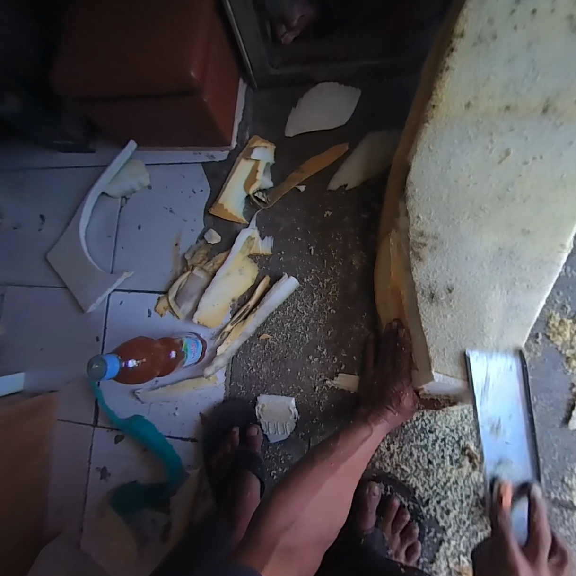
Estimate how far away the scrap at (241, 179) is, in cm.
57.9
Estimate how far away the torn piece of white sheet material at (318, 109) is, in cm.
58.8
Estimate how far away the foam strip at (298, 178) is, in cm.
57.5
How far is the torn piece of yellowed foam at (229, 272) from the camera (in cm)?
55.4
